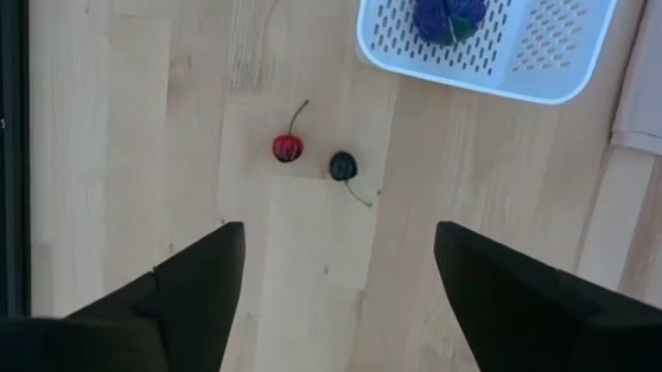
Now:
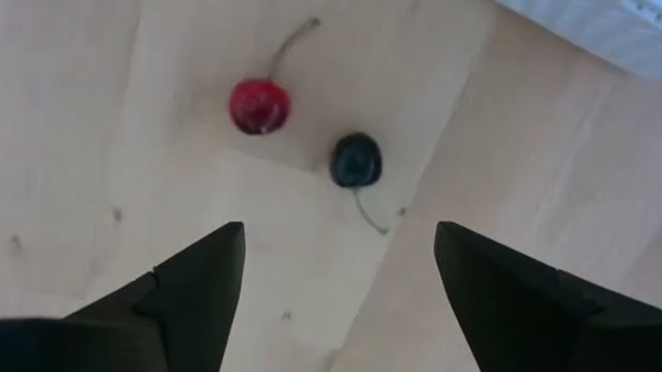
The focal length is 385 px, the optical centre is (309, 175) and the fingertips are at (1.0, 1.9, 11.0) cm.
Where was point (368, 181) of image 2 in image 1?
[351, 175]
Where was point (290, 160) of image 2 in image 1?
[308, 174]
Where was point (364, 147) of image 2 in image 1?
[345, 157]
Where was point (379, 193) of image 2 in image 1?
[360, 181]
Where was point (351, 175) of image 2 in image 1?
[341, 173]
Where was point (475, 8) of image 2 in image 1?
[387, 78]
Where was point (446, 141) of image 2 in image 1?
[391, 147]
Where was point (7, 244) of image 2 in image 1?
[165, 248]
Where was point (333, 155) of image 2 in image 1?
[330, 165]
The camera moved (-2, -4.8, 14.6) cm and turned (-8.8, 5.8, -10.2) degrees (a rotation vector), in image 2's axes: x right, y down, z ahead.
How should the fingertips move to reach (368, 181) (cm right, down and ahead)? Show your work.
In image 1: (351, 175)
Lens distortion: small
Without the rotation = (351, 175) rotated by (8.8, -5.8, 10.2) degrees = (317, 120)
Parallax in y = 120 - 181 = -61 px
Pixels from centre = 120 - 175 = -55 px
Depth = (focal length * move down - pixels from centre * move ahead) / parallax = (385 * (-4.8) - (-55) * 14.6) / (-61) = (-1848 - (-803)) / (-61) = -1045 / (-61) = 17.1 cm
Right of the camera = (x - centre x) * depth / focal length = (368 - 309) * 17.1 / 385 = 2.6 cm
Down from the camera = (y - centre y) * depth / focal length = (181 - 175) * 17.1 / 385 = 0.3 cm
From the fingertips = (right, down, depth) - fingertips = (2.6, 0.3, 17.1) - (1.0, 1.9, 11.0) = (1.6, -1.6, 6.1) cm
Between the fingers? no
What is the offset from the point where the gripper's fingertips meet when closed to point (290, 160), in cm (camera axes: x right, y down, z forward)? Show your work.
In image 1: (308, 174)
Lens distortion: small
Without the rotation = (308, 174) rotated by (8.8, -5.8, 10.2) degrees = (274, 111)
Parallax in y = 111 - 160 = -49 px
Pixels from centre = 111 - 175 = -64 px
Depth = (focal length * move down - pixels from centre * move ahead) / parallax = (385 * (-4.8) - (-64) * 14.6) / (-49) = (-1848 - (-934.4)) / (-49) = -913.6 / (-49) = 18.6 cm
Right of the camera = (x - centre x) * depth / focal length = (290 - 309) * 18.6 / 385 = -0.9 cm
Down from the camera = (y - centre y) * depth / focal length = (160 - 175) * 18.6 / 385 = -0.7 cm
From the fingertips = (right, down, depth) - fingertips = (-0.9, -0.7, 18.6) - (1.0, 1.9, 11.0) = (-1.9, -2.6, 7.6) cm
Between the fingers? no
